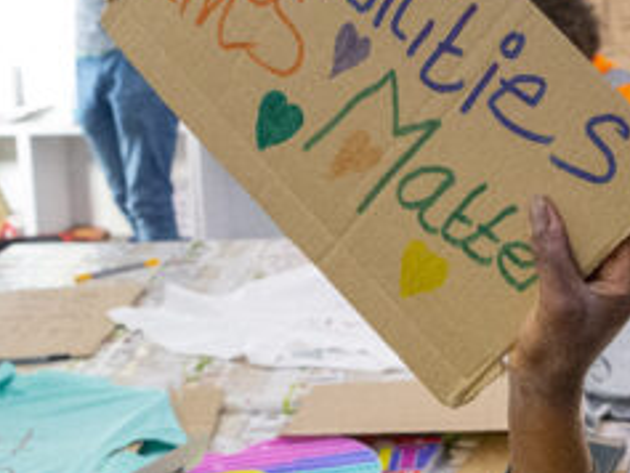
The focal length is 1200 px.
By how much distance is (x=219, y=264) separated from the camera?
8.52 ft

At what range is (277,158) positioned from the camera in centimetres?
92

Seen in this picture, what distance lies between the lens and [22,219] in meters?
5.34

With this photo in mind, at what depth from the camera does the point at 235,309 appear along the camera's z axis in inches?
88.2

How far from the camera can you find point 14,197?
542 centimetres

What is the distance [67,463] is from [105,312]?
0.69 m

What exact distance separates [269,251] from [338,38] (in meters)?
1.79

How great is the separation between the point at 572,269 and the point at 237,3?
0.32 meters

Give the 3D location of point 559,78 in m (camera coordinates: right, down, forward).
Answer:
(0.17, -0.11, 0.82)

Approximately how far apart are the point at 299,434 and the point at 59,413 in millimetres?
372

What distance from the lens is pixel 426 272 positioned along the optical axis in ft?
2.94

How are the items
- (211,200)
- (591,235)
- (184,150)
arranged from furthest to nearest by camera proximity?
(184,150), (211,200), (591,235)

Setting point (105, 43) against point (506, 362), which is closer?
point (506, 362)

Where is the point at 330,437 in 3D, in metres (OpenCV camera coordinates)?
(0.02, 0.27, 1.64)

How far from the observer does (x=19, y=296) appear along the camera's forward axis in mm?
2398

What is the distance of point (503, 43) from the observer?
83 cm

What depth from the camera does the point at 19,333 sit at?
7.16 ft

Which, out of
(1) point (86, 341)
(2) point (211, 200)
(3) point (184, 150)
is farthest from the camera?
(3) point (184, 150)

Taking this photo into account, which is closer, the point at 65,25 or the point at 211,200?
the point at 211,200

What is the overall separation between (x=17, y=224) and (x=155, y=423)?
380cm

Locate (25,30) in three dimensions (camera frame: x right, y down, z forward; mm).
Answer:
(-1165, -849, 5173)

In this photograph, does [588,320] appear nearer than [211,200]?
Yes

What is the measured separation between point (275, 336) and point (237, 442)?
0.41 m
